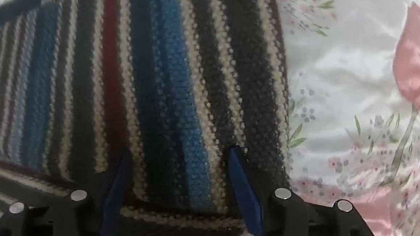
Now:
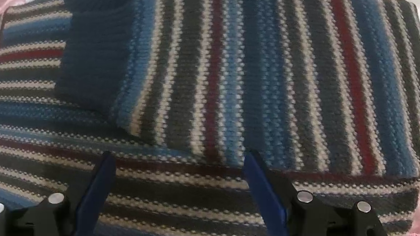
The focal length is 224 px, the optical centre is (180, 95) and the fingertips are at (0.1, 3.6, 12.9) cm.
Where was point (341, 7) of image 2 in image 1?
out of view
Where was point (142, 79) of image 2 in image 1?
out of view
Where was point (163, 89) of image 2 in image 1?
out of view
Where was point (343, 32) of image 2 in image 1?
[109, 23]
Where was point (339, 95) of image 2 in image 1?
[91, 101]
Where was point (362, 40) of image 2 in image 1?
[131, 25]
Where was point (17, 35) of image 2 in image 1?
out of view
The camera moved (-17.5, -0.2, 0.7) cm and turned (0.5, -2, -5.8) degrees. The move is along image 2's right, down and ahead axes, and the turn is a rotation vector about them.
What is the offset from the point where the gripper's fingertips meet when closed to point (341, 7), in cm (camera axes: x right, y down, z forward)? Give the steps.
Match in image 1: out of view, so can't triangulate
Depth ≈ 14.5 cm
Right of the camera ≈ 14.0 cm
Down from the camera ≈ -7.7 cm
Offset = (right, down, depth) - fingertips = (14.0, -7.7, 14.5) - (0.1, 3.6, 12.9) = (13.9, -11.3, 1.6) cm
Is that point where the fingertips would close? no
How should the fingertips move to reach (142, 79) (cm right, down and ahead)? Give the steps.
Match in image 1: out of view, so can't triangulate
Depth ≈ 17.6 cm
Right of the camera = (x - centre x) * depth / focal length = (142 - 180) * 17.6 / 224 = -3.0 cm
Down from the camera = (y - centre y) * depth / focal length = (79 - 95) * 17.6 / 224 = -1.3 cm
Offset = (right, down, depth) - fingertips = (-3.0, -1.3, 17.6) - (0.1, 3.6, 12.9) = (-3.1, -4.9, 4.7) cm
Is that point where the fingertips would close? no
